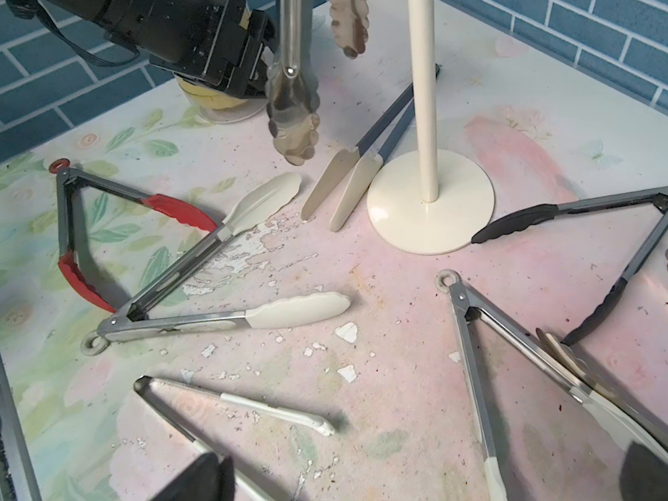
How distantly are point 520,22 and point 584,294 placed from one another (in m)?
0.452

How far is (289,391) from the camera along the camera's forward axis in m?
0.362

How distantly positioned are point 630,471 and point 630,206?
40.7cm

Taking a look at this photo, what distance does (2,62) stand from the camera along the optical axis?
0.598 metres

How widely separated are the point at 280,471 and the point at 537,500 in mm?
196

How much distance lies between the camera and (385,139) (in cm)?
50.5

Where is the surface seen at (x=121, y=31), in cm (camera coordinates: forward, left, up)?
(30.1, 14.0, 13.9)

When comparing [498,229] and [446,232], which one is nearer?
[498,229]

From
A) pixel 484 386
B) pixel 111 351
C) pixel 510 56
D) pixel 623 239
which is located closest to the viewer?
pixel 484 386

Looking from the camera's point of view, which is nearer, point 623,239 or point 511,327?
point 511,327

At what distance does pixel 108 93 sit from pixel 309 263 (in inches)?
18.40

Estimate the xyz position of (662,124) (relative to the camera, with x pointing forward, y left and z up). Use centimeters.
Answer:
(42.7, -41.0, 14.7)

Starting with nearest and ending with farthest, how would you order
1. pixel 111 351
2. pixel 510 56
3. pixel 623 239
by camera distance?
pixel 623 239, pixel 111 351, pixel 510 56

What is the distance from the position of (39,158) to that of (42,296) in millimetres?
220

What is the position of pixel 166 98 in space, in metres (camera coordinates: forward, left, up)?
(0.632, 0.233, 0.207)

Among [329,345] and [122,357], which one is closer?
[329,345]

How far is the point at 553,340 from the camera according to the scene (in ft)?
1.008

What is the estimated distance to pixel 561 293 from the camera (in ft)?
1.149

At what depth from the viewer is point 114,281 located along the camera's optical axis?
46.8cm

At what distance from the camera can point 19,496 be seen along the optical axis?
0.373m

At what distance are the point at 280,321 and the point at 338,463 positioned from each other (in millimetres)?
125

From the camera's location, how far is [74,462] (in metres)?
0.376

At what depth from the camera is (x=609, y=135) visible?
435 mm
